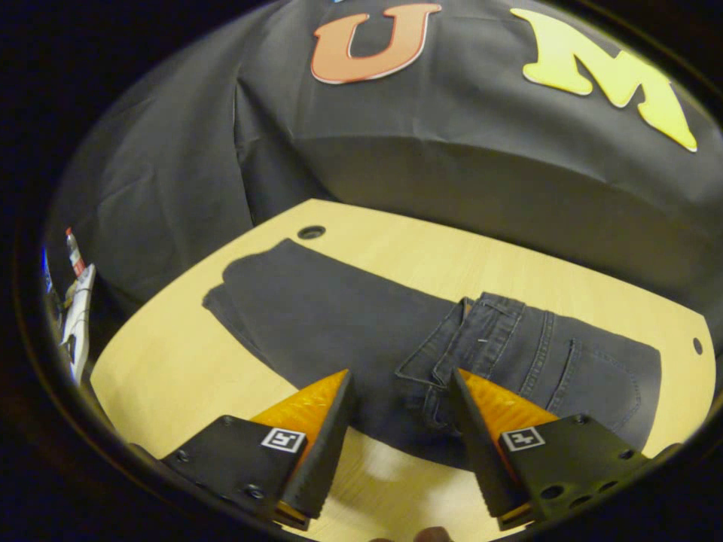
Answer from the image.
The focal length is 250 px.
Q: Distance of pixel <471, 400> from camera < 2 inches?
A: no
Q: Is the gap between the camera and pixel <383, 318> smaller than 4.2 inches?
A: no
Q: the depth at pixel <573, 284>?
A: 10.8 inches
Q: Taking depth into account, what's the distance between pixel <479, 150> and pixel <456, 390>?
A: 14.7 inches
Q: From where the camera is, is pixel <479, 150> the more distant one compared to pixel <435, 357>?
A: yes
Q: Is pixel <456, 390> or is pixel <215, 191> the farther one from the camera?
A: pixel <215, 191>
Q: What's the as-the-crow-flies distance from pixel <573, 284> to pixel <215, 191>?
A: 32.3 inches
